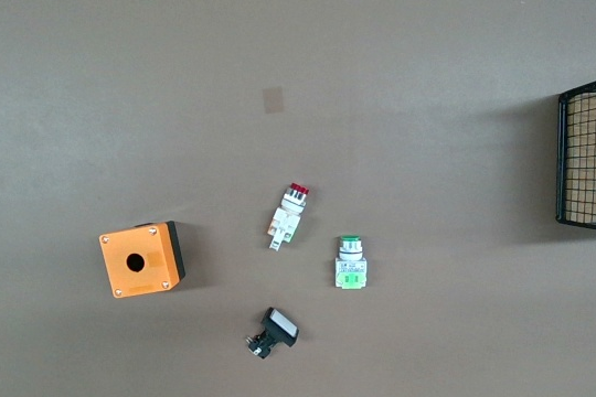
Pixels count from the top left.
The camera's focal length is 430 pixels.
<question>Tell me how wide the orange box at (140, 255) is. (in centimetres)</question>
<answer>The orange box at (140, 255): about 8.6 cm.</answer>
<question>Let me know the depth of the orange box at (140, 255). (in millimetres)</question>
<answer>It's roughly 495 mm from the lens.</answer>
